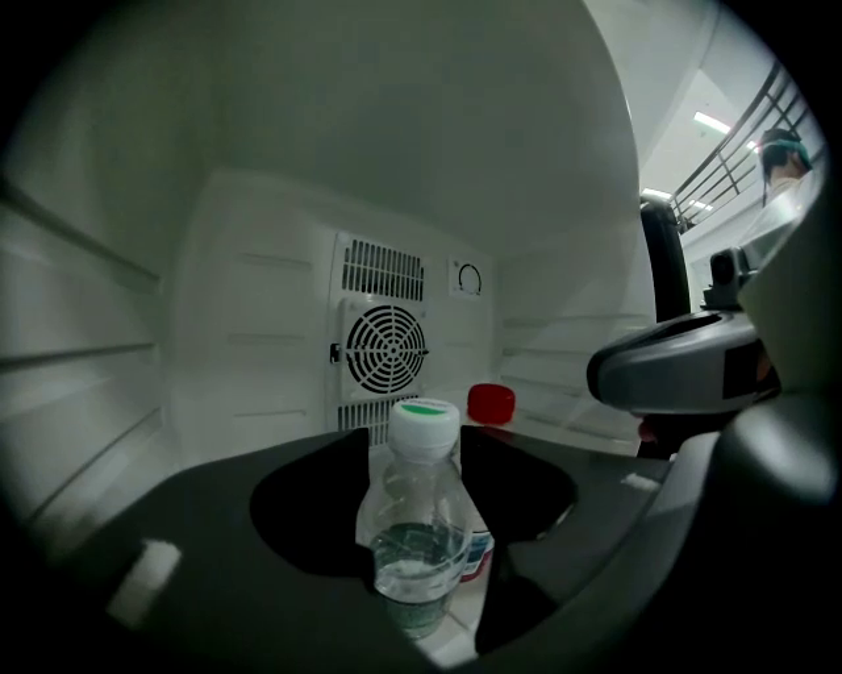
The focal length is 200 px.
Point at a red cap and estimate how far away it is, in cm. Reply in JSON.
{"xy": [492, 403], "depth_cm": 12.2}
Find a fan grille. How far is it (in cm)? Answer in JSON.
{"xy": [386, 349], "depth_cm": 17.7}
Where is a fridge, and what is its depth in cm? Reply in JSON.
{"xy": [262, 316], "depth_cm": 12.7}
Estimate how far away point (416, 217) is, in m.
0.187
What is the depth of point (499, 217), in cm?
17.8
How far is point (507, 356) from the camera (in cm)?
26.3
